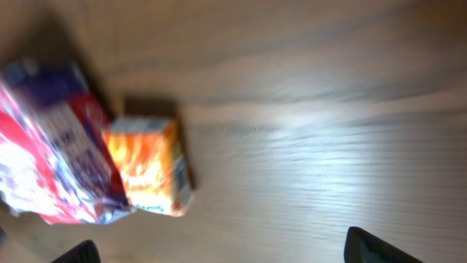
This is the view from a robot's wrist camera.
what length is the small orange packet seen at x=140, y=138
I need it in m. 0.073 m
How wide does the small orange packet seen at x=140, y=138 measure? I need it in m. 0.047 m
What's the depth to the small orange packet seen at x=140, y=138? I need it in m. 0.187 m
